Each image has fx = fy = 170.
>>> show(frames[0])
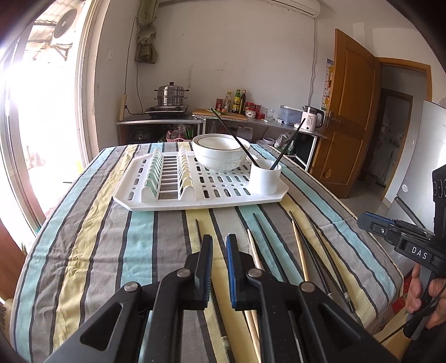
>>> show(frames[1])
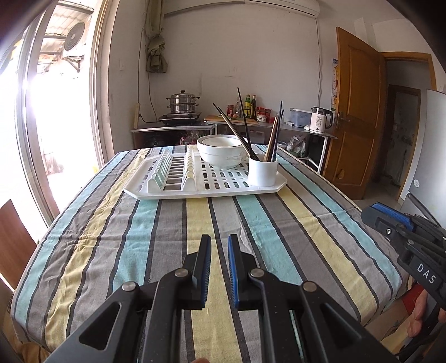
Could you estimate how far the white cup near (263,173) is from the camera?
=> 37.5 cm
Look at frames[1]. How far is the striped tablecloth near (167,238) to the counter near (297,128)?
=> 150.2 cm
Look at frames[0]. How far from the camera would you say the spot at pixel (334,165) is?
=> 159.1 cm
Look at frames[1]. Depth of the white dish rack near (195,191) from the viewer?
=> 36.3 cm
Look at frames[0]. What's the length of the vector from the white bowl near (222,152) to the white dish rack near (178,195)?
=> 14.1 cm
